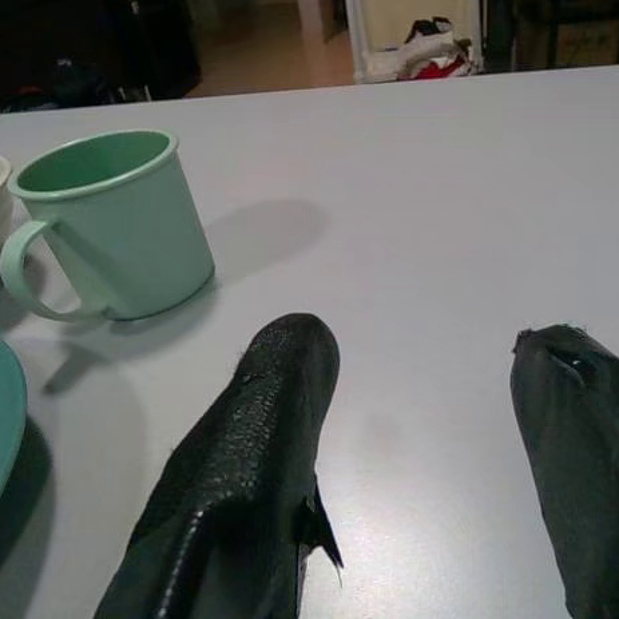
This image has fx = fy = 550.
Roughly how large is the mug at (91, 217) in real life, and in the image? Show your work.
Actual span: about 10.6 cm
Opposite edges: (68, 143), (123, 319)
Apparent span = sqrt((123 - 68)^2 + (319 - 143)^2) = 184 px
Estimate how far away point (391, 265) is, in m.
0.34
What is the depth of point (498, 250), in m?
0.34
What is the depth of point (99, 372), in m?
0.29
